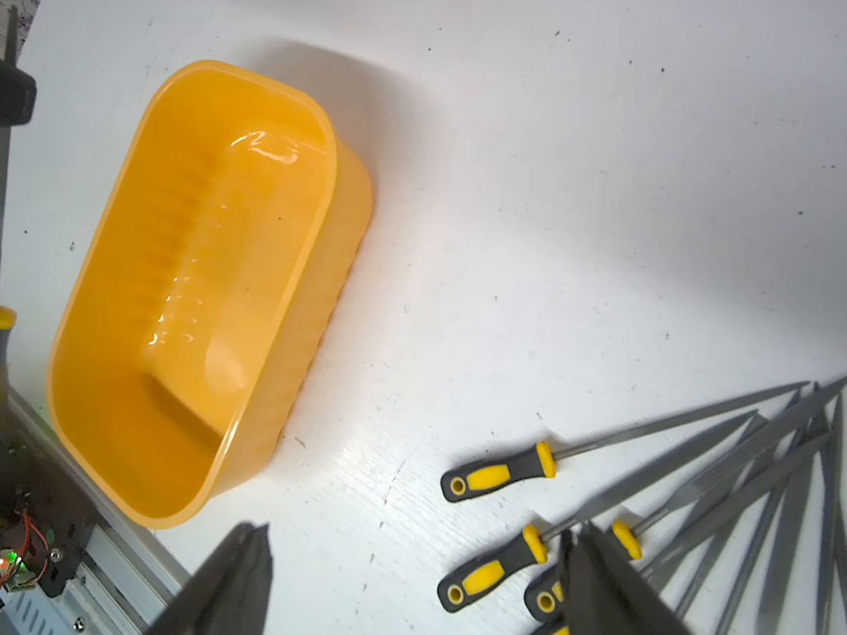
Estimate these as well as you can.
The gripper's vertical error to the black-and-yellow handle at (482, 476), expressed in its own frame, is 113 millimetres down.
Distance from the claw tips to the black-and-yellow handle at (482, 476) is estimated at 170 millimetres.
